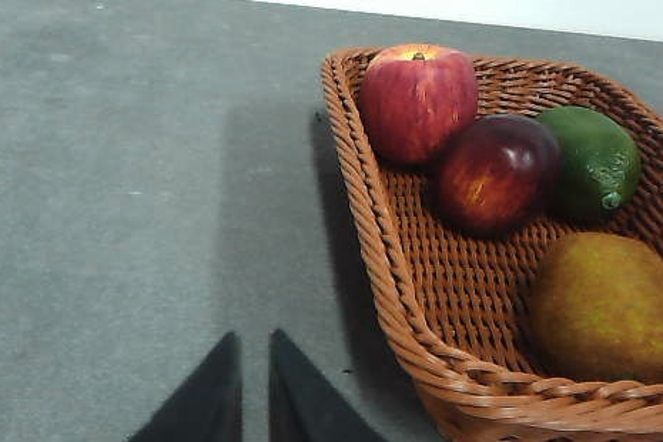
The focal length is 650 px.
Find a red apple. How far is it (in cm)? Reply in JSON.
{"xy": [417, 101], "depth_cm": 36.5}
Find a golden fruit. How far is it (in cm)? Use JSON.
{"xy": [609, 308], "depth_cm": 24.5}
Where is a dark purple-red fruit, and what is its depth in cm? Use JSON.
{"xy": [498, 173], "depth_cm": 31.9}
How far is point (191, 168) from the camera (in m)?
0.398
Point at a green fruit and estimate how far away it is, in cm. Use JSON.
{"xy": [590, 157], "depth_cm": 34.2}
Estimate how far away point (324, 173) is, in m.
0.408
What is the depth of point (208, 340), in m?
0.279
